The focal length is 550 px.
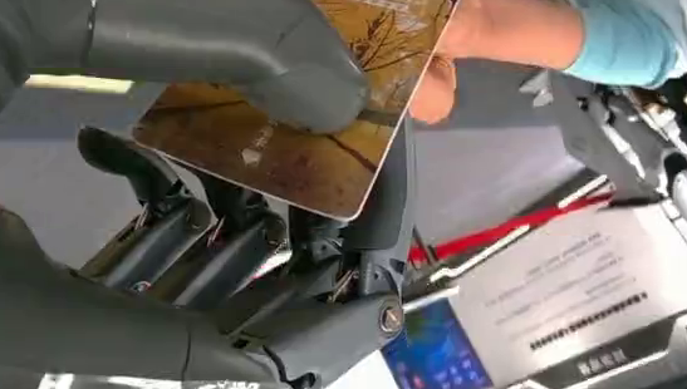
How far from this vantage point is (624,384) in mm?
4167

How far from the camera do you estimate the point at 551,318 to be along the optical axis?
4.741m

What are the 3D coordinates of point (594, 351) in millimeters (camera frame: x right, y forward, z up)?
(2123, 4517, -1332)

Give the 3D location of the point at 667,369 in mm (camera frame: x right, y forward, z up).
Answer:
(2487, 4075, -1345)

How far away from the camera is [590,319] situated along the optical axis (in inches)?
180.72

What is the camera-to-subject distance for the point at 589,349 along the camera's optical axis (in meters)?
4.545

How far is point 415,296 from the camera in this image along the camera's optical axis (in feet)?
4.105

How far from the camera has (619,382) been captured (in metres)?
4.184

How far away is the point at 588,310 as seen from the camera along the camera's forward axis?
4.610 m

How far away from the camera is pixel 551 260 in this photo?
4.833m

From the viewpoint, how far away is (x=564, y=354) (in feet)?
15.186

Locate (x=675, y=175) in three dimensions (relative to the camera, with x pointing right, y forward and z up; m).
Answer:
(0.910, 1.457, 0.053)
